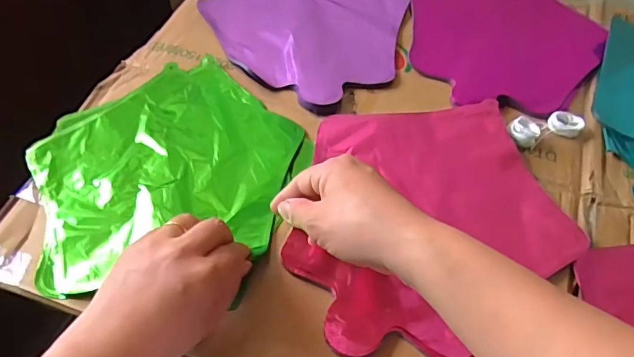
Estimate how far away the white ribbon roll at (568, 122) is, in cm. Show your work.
Endpoints: (546, 124), (585, 124)
Real span ≈ 3.8 cm
Apparent span = 585 - 546 = 39 px
Focal length ≈ 460 px
Distance = focal length · real span / apparent span = 460 · 3.8 / 39 = 44.8 cm
